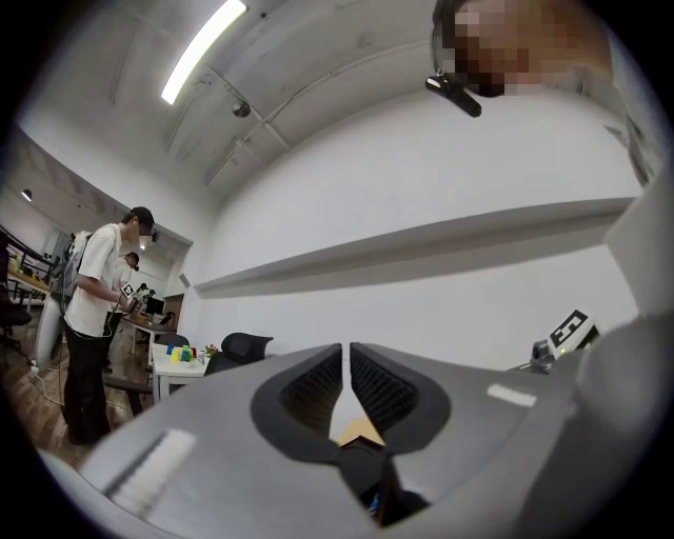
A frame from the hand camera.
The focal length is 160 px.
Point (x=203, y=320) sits 151 cm from the camera.
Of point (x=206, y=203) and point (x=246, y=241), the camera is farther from point (x=206, y=203).
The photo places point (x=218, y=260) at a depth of 140 cm.
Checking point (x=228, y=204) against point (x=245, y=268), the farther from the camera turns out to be point (x=228, y=204).
